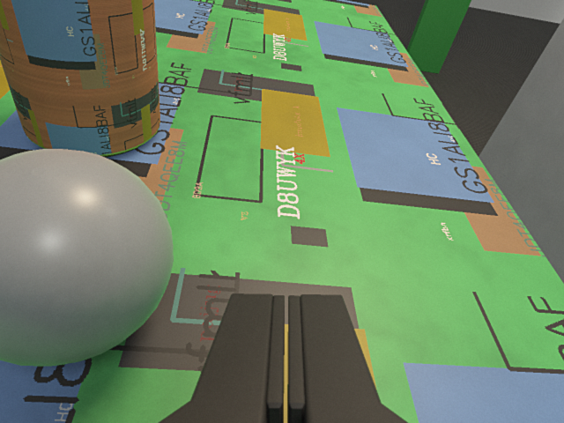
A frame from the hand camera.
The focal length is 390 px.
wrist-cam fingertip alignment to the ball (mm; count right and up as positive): (-52, 10)
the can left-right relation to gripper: left
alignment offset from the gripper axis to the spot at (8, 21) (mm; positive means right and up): (-116, 72)
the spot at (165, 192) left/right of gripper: left
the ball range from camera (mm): 97
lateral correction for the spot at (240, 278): left
